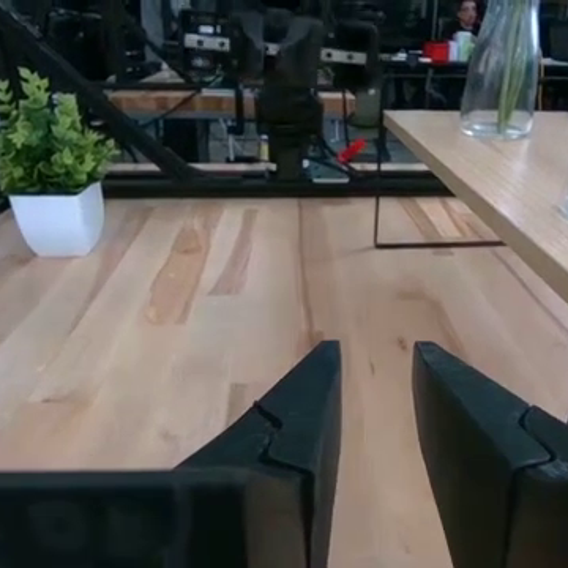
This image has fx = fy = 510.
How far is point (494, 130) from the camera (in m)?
0.434
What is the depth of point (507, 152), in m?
0.368
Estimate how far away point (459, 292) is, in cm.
47.9
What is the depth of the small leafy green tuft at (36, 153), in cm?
48.7
